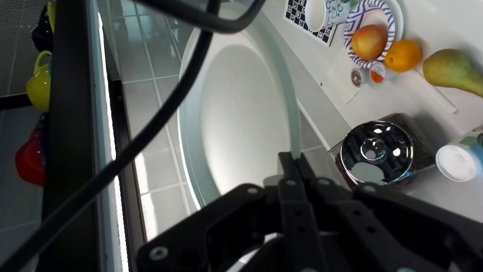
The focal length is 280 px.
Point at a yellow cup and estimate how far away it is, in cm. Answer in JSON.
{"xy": [37, 87], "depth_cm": 48.4}
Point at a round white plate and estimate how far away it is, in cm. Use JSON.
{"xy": [239, 110], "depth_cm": 23.5}
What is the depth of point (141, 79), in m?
0.917
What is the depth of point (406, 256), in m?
0.074
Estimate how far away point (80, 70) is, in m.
0.408
